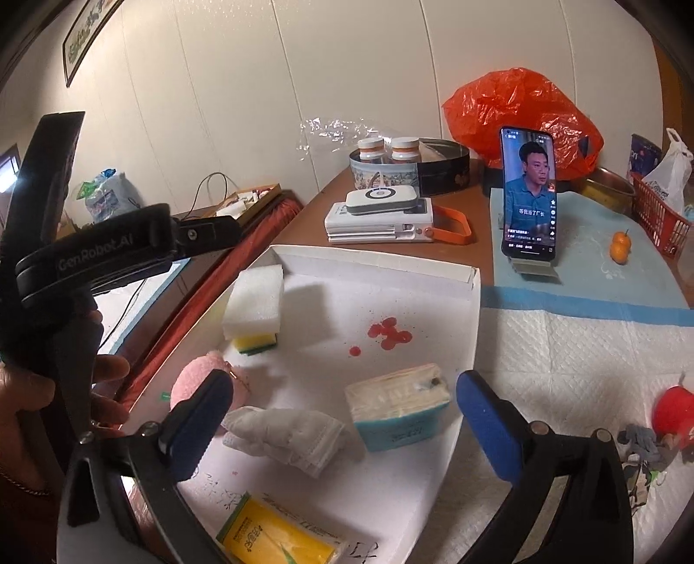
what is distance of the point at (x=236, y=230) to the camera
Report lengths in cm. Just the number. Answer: 13.6
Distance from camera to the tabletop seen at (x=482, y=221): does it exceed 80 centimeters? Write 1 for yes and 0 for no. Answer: 0
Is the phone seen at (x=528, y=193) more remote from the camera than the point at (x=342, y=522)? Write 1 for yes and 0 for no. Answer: 1
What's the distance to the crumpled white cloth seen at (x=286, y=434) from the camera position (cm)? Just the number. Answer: 15.4
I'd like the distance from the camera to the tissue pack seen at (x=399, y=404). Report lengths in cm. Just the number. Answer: 12.0
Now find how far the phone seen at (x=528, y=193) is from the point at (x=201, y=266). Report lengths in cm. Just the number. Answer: 64.9
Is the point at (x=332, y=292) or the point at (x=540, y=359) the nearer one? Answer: point at (x=540, y=359)
